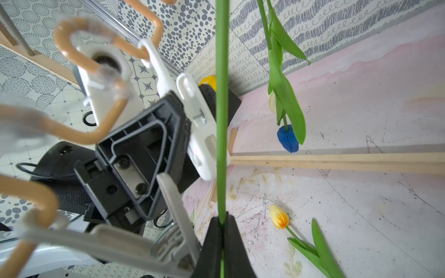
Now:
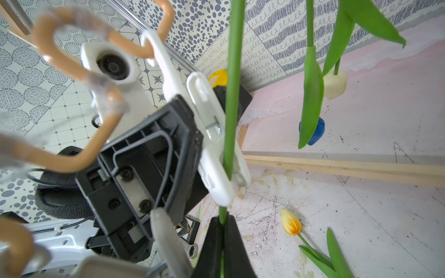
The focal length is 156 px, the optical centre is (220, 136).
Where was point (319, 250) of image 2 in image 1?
[305, 240]
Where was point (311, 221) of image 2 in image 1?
[297, 214]
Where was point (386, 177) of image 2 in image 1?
[360, 167]
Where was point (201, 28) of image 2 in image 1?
[190, 36]
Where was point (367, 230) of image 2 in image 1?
[346, 217]
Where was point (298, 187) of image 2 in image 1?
[285, 183]
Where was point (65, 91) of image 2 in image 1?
[53, 100]
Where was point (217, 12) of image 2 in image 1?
[204, 21]
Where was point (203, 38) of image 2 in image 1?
[192, 46]
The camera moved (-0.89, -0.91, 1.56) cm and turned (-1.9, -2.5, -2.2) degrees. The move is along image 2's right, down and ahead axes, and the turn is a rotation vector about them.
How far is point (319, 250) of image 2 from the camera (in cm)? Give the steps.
Same point in image 1: (305, 240)
Lens distortion: small, but non-square pixels can throw off triangulation
Depth by eye ~ 27.2 cm
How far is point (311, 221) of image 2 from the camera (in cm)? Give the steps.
Same point in image 1: (297, 214)
Lens distortion: small, but non-square pixels can throw off triangulation
Depth by eye ~ 30.1 cm
